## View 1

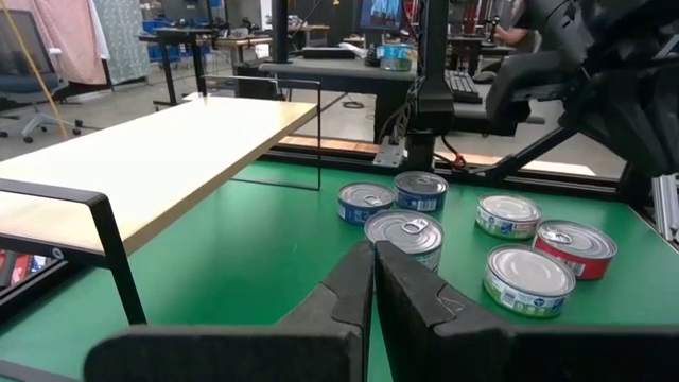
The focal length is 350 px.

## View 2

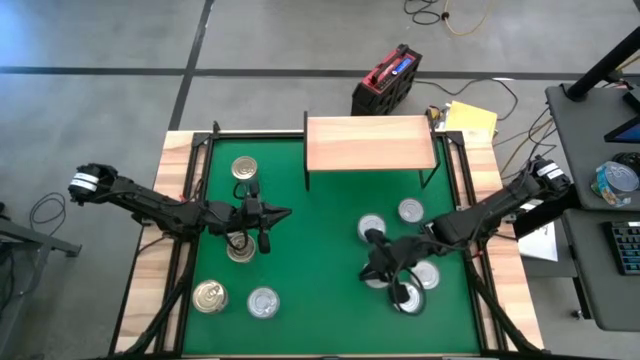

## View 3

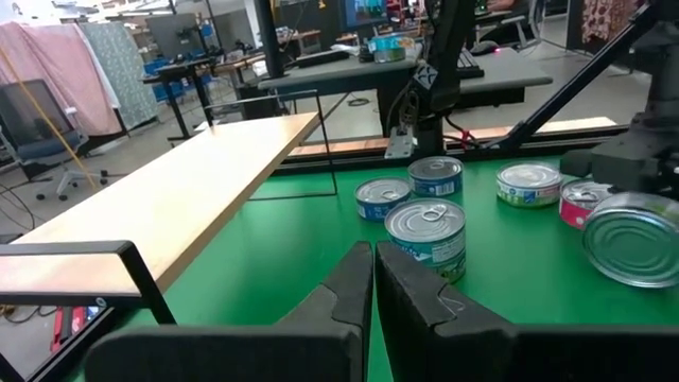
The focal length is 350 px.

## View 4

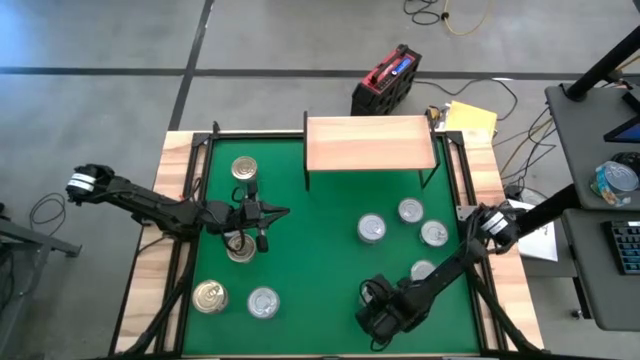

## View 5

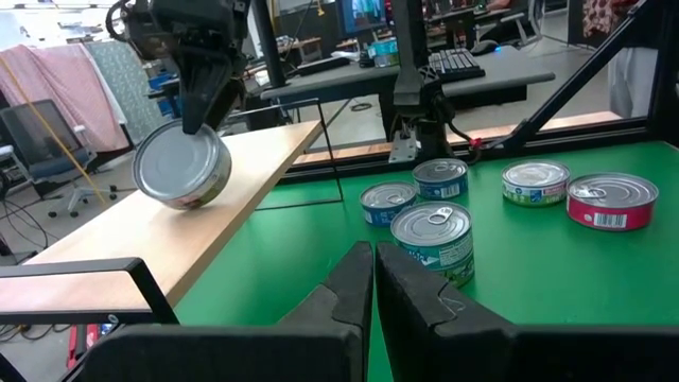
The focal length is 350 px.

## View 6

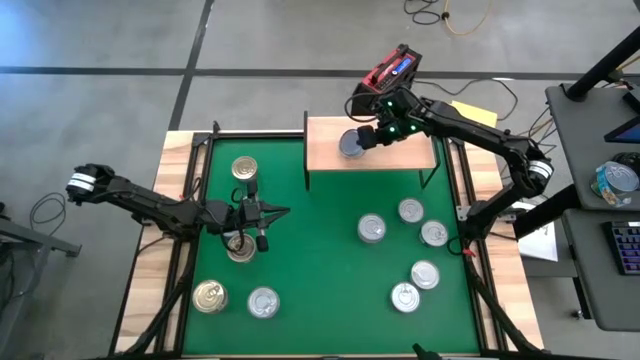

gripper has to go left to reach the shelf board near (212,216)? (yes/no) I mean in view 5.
Yes.
